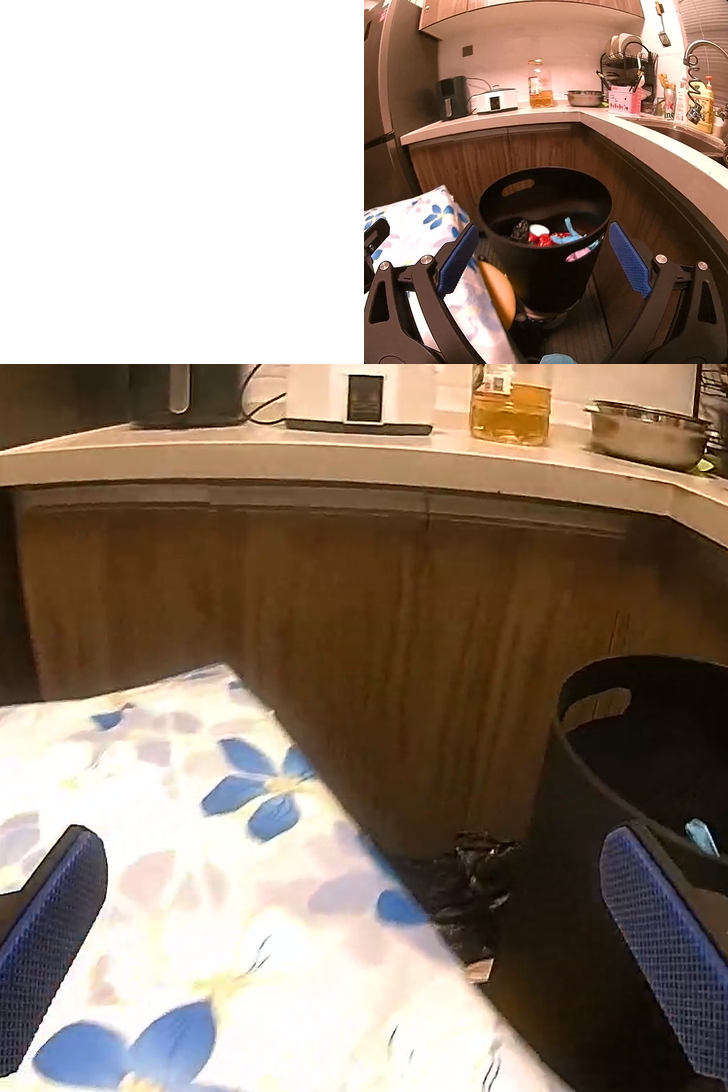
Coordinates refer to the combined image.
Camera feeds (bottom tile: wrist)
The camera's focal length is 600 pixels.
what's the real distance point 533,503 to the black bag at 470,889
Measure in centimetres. 53 centimetres.
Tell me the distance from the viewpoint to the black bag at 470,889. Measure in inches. 32 inches.
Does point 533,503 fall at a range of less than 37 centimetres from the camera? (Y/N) N.
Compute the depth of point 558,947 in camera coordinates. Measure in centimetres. 31 centimetres.
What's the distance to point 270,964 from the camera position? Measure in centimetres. 25 centimetres.
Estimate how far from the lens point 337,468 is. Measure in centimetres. 71 centimetres.
